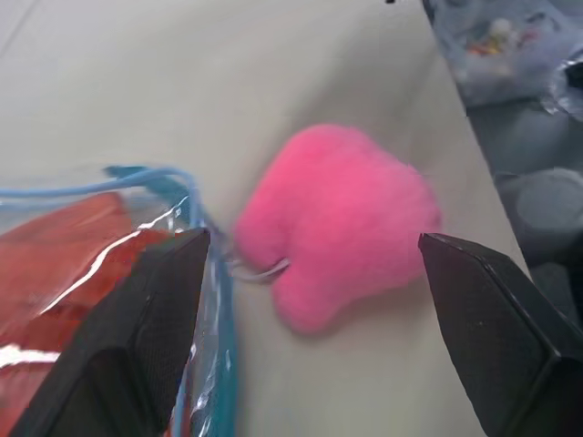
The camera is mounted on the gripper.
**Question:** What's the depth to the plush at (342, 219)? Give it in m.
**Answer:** 0.139

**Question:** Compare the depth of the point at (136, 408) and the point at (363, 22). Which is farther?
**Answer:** point at (363, 22)

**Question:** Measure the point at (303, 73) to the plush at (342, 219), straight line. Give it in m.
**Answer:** 0.188

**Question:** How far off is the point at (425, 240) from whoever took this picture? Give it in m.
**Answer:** 0.101

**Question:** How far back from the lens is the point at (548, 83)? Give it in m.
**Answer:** 0.988

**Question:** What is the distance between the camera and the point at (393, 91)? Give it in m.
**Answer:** 0.265

